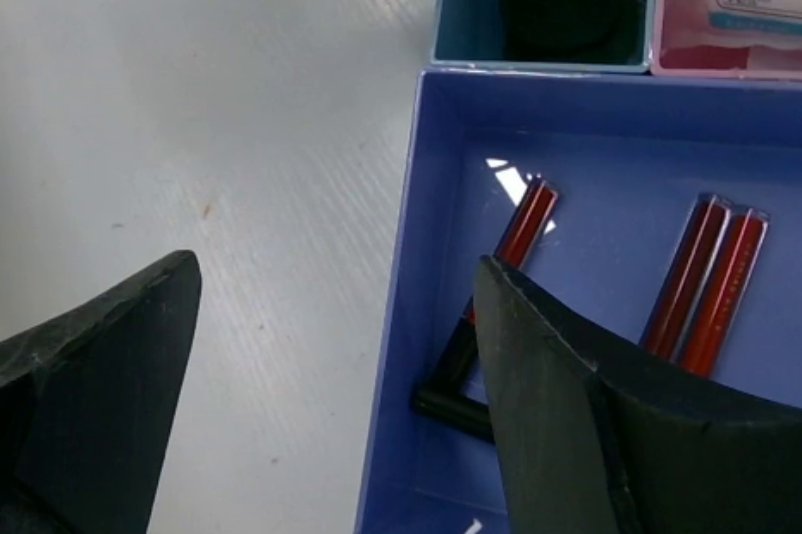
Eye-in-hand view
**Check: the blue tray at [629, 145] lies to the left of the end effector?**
No.

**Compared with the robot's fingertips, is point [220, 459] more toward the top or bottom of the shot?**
Bottom.

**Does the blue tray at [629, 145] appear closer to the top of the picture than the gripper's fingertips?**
Yes.

